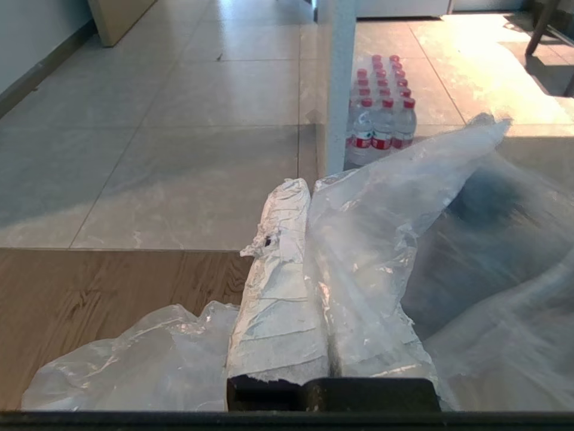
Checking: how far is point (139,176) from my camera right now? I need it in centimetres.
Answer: 123.7
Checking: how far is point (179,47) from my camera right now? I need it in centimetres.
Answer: 204.3
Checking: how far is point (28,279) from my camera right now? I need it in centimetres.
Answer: 94.3
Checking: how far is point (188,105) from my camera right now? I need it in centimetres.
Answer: 157.4
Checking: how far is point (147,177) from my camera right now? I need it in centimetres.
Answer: 123.1
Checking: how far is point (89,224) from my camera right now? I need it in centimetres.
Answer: 108.2
